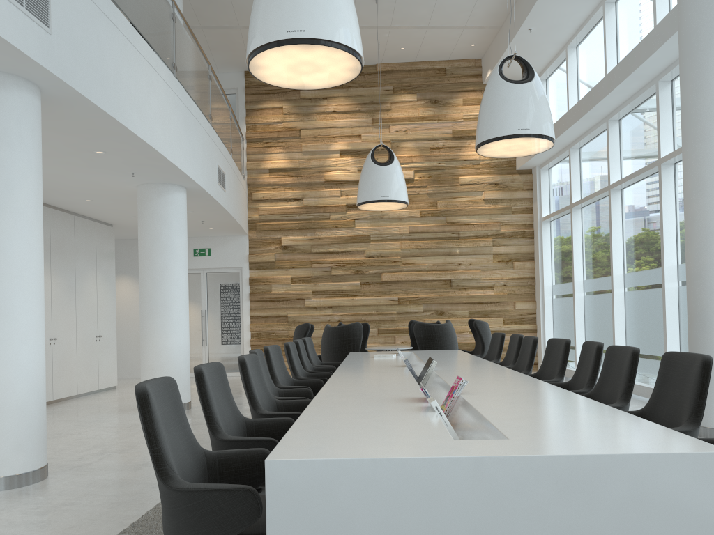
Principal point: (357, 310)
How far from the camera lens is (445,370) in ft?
17.3

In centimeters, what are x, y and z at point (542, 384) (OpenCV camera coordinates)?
(121, 48, 403)

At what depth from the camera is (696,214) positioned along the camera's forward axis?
231 inches

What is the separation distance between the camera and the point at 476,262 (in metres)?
13.2

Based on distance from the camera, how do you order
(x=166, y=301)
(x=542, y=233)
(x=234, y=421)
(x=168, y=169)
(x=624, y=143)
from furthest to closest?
(x=542, y=233) → (x=624, y=143) → (x=166, y=301) → (x=168, y=169) → (x=234, y=421)

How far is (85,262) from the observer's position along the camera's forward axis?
34.9ft

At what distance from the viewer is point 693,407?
305 cm

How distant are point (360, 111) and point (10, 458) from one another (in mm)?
10671

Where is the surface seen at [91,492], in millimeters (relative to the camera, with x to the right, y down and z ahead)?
(-1902, 1305, 4432)

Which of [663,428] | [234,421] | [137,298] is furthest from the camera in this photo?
[137,298]

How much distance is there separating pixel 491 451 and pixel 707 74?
5350 mm

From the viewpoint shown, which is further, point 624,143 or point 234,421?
point 624,143

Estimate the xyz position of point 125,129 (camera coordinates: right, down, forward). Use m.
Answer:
(-2.26, -1.76, 6.04)

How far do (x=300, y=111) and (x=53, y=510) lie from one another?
11.0 meters

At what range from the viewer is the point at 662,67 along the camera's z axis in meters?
7.84

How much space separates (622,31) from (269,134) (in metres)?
7.21

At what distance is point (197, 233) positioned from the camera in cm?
1316

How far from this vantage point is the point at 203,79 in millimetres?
9129

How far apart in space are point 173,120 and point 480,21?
6.88 meters

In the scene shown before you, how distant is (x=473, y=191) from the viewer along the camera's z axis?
13.2 meters

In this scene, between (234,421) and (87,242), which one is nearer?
(234,421)

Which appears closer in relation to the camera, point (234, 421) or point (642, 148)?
point (234, 421)

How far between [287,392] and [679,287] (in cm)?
564
